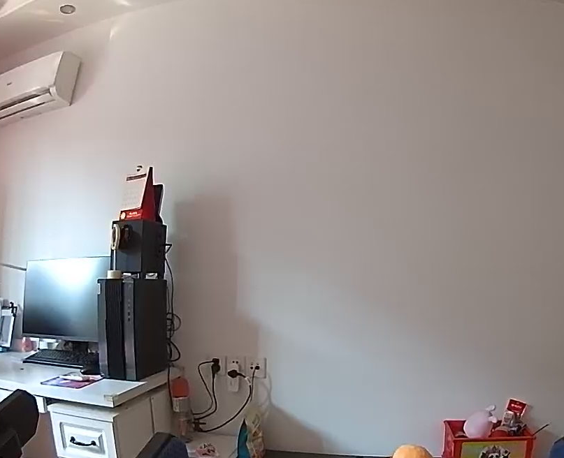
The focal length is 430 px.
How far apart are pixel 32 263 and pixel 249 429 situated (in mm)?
1307

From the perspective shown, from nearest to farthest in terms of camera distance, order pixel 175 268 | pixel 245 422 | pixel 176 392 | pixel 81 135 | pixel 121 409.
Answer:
1. pixel 121 409
2. pixel 245 422
3. pixel 176 392
4. pixel 175 268
5. pixel 81 135

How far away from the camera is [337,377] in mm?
1612

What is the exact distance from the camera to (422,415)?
4.968ft

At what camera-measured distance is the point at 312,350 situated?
65.03 inches

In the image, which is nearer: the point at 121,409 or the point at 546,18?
the point at 121,409

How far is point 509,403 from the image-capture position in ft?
4.722

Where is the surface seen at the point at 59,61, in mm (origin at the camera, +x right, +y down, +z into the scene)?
(-1249, -968, 2022)

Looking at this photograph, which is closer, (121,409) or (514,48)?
(121,409)

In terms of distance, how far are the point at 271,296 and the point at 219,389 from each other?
444 millimetres

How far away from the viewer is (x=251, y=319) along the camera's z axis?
172.4cm

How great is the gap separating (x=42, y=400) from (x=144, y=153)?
1.173 metres

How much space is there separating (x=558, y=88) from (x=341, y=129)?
1.039m

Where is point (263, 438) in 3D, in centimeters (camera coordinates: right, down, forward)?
(-9.9, 85.0, 162.3)

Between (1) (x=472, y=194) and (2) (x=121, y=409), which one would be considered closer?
(2) (x=121, y=409)

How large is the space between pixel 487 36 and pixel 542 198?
835mm

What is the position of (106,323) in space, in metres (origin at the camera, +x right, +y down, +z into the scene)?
(-0.658, 0.315, 1.474)

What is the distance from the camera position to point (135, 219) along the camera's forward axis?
5.248 feet

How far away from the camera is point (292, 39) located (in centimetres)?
192.5

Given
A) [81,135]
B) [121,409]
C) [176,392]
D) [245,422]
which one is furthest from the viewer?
[81,135]

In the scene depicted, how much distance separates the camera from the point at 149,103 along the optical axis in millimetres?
2025

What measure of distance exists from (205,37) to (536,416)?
2.343 metres

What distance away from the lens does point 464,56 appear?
174.9 cm
